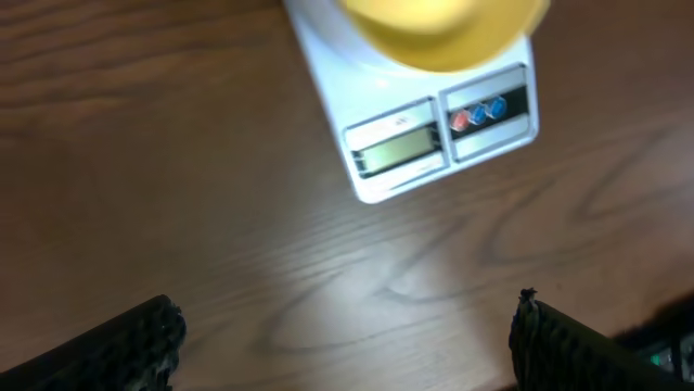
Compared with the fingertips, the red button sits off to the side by 0.082 m right.
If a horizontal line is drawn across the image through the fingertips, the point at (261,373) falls below it.
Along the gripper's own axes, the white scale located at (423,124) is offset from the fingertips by 0.054 m right, 0.007 m up and 0.180 m forward.
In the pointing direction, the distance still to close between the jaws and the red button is 0.186 m.
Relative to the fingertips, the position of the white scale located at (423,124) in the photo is higher.
